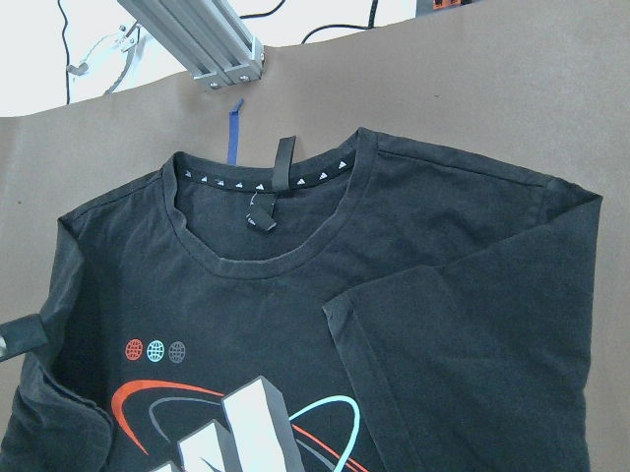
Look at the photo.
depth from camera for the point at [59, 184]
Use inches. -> Roughly 20in
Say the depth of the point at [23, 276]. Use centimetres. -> Roughly 48cm
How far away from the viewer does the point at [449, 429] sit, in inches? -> Roughly 11in
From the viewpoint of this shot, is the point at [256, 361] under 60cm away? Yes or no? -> Yes
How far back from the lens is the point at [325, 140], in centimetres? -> Roughly 39cm
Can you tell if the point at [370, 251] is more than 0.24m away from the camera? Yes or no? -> Yes
